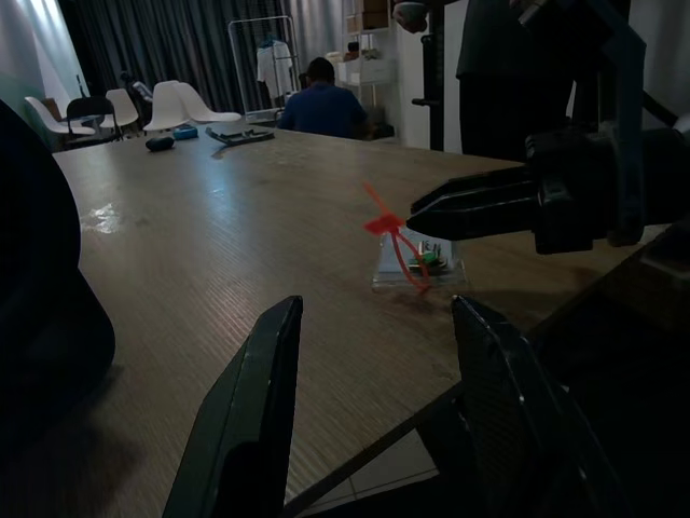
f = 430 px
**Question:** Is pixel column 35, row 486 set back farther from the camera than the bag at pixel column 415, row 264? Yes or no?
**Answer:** no

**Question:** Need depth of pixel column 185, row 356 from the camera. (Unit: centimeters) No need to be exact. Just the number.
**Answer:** 27

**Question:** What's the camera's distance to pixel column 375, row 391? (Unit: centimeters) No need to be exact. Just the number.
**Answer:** 23

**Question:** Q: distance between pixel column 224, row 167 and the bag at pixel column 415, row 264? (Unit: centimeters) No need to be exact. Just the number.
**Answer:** 52

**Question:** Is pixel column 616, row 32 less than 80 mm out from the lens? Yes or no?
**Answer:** no

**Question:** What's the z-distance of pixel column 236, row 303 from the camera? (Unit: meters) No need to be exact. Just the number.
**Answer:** 0.32

